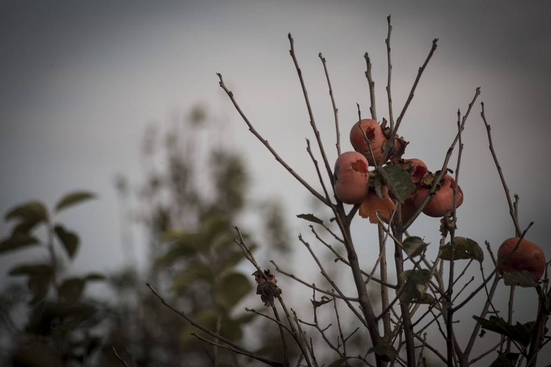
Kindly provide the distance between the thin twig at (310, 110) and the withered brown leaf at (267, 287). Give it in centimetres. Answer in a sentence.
distance from the thin twig at (310, 110) to the withered brown leaf at (267, 287) is roughly 26.4 cm
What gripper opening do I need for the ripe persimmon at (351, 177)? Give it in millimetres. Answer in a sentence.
A gripper closing on the ripe persimmon at (351, 177) needs an opening of about 47 mm.
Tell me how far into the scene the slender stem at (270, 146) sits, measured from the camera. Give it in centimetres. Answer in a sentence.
In camera coordinates, the slender stem at (270, 146) has a depth of 71.5 cm.
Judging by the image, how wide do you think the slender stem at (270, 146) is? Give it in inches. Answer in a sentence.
Width-wise, the slender stem at (270, 146) comes in at 0.2 in.
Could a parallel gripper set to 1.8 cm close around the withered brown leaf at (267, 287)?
nope
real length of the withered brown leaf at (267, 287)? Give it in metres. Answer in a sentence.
Judging from the image, the withered brown leaf at (267, 287) is about 0.058 m long.
